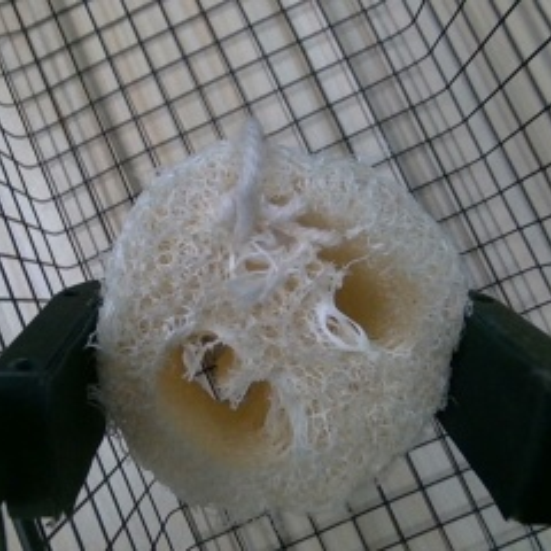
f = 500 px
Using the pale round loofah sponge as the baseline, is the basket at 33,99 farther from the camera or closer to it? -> farther
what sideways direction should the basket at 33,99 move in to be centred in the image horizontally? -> right
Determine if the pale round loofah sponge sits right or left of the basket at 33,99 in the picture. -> right
